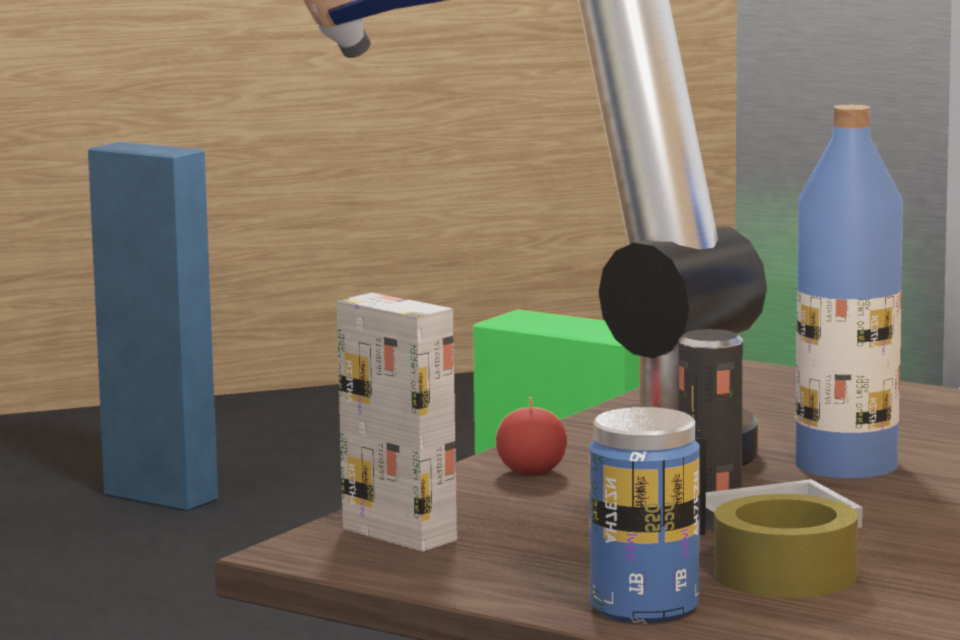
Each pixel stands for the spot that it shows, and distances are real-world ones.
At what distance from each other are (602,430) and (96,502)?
3163 millimetres

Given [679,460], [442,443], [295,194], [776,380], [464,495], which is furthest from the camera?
[295,194]

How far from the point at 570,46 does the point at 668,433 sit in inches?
157.47

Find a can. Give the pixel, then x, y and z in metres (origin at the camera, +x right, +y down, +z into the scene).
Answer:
(714,400), at (0.192, 0.066, 2.157)

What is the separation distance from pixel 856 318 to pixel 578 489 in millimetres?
274

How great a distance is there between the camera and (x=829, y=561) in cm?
192.9

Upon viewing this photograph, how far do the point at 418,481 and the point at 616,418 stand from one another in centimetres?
22.0

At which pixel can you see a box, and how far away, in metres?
(397, 420), 2.043 metres

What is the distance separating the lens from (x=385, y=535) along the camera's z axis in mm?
2075

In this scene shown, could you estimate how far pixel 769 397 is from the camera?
8.228 feet

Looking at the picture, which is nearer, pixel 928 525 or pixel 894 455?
pixel 928 525

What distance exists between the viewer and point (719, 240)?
2.271 meters

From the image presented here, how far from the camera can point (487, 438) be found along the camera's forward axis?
14.916 ft

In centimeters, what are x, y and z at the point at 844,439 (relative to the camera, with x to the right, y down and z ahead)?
(30.9, 10.1, 222.7)

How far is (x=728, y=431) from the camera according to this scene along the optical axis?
216.6cm

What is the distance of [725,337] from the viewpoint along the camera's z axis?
2.163m

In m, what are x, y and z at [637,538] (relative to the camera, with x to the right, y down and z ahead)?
(0.111, 0.154, 1.857)

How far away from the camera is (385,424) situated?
205.3 centimetres

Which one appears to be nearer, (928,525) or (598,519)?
(598,519)
